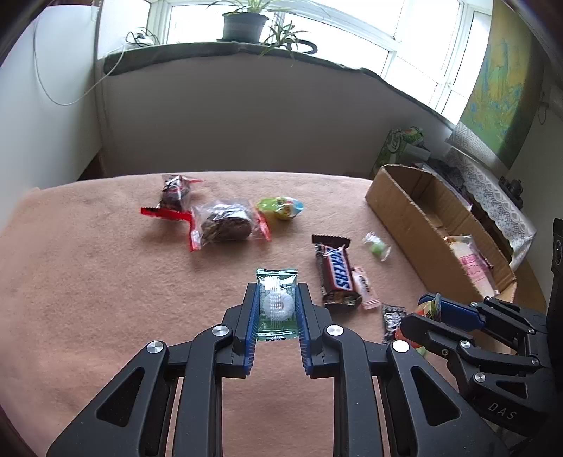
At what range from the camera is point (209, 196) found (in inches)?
9.76

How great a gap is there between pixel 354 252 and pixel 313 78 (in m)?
0.609

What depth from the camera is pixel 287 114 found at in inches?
25.19

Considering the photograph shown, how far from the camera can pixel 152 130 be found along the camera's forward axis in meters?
0.551

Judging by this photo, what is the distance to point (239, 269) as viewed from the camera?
0.192 m

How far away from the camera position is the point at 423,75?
1.176 metres

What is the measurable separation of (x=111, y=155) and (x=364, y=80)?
92.7 centimetres

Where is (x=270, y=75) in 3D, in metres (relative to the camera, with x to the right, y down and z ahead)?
(-0.020, -0.476, 0.523)

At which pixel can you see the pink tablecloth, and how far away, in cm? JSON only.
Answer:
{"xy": [105, 298], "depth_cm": 13.9}

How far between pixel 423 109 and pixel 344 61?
0.798 meters

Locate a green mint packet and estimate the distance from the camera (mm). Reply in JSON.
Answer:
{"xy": [277, 308], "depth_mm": 113}

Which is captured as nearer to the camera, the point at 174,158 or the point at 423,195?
the point at 423,195

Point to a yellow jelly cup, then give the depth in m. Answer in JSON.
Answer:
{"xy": [281, 208], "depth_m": 0.228}

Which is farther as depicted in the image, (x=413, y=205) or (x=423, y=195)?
(x=423, y=195)

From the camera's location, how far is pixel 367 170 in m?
0.913

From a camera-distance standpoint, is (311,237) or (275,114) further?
(275,114)

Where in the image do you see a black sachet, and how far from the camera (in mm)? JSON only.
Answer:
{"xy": [392, 317], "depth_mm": 175}

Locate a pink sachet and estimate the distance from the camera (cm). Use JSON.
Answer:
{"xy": [364, 287], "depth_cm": 19.6}

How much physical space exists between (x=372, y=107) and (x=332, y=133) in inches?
7.83

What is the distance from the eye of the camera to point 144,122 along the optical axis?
1.716 ft

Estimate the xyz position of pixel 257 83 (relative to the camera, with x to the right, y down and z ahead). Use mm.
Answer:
(-59, -452, 536)

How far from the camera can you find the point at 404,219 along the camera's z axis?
9.21 inches

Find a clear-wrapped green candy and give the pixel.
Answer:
(377, 247)
